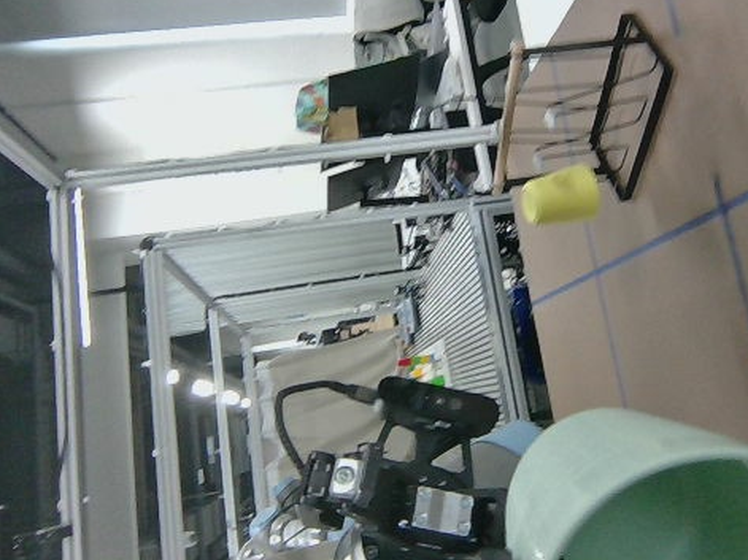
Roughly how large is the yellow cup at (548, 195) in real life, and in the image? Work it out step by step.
Real size: about 10.1 cm
Edges: (521, 199), (598, 190)
Size in the image = sqrt((598 - 521)^2 + (199 - 190)^2) = 78 px
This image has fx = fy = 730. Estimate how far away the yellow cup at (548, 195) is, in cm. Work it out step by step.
Depth = focal length * real size / size in the image = 730 * 10.1 / 78 = 94.5 cm
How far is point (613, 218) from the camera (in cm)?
109.7
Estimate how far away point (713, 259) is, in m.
0.836
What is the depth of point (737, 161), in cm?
76.6
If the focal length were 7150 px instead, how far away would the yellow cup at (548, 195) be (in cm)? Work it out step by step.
Depth = focal length * real size / size in the image = 7150 * 10.1 / 78 = 925.8 cm
